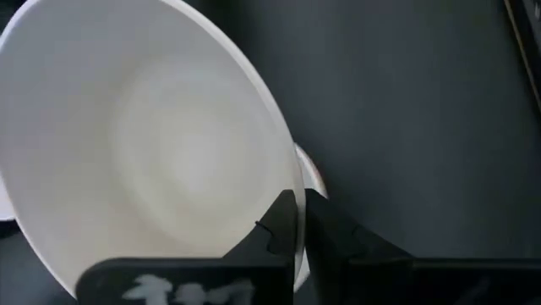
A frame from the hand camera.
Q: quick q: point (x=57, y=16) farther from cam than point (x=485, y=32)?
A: No
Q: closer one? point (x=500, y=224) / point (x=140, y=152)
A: The nearer one is point (x=140, y=152).
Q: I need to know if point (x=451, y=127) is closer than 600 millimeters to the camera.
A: Yes
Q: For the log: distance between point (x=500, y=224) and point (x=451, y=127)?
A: Best guess: 103 millimeters.
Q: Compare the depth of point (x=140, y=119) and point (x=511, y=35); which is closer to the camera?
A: I'd say point (x=140, y=119).
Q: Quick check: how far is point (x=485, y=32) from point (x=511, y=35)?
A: About 23 millimeters apart.
